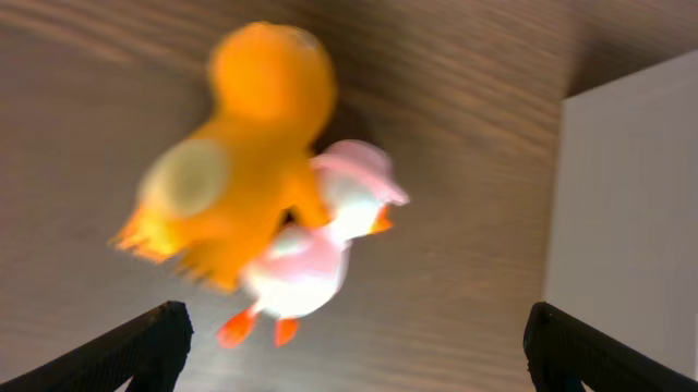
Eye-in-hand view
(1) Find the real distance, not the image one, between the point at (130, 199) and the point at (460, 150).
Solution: I'd say 0.225m.
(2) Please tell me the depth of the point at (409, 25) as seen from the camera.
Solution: About 0.261m.
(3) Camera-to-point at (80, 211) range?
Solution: 0.205m.
